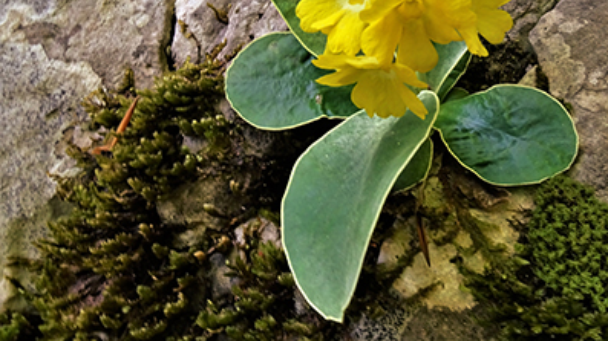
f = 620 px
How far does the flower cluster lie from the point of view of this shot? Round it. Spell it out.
Four inches
